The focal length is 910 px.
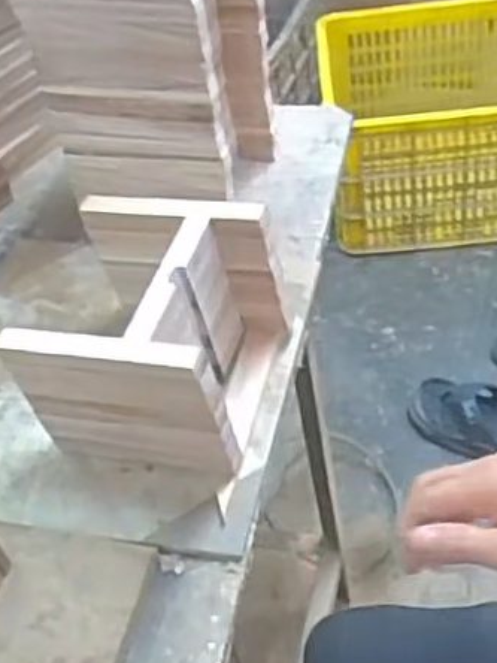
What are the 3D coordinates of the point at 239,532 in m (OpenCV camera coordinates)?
(-0.006, 0.145, 0.649)

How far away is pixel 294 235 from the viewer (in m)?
0.867

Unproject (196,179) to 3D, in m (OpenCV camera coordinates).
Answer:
(-0.046, -0.135, 0.821)

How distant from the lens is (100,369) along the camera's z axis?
61.7 centimetres

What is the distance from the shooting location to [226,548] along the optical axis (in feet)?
2.111

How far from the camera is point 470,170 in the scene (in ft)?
5.568

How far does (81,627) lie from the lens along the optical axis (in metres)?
0.606

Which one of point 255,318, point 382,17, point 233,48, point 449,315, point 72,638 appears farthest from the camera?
point 382,17

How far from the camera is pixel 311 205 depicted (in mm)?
896

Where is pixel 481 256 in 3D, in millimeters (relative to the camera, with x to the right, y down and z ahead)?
(455, -147, 1755)

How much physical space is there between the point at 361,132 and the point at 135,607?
1139 mm

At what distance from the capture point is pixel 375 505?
1.420 metres

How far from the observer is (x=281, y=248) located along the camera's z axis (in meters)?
0.845

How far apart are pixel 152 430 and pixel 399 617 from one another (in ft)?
0.850

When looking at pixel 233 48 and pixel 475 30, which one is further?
pixel 475 30

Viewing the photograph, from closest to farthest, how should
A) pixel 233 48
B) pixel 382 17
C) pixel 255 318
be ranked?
pixel 255 318 < pixel 233 48 < pixel 382 17

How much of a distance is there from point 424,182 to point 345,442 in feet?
1.780

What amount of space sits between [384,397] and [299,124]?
0.730m

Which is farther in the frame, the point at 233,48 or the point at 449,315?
the point at 449,315

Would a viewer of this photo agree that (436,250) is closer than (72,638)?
No

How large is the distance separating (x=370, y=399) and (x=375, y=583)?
36.4cm

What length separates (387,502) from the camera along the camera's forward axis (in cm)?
143.3

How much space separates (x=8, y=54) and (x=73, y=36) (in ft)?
0.645
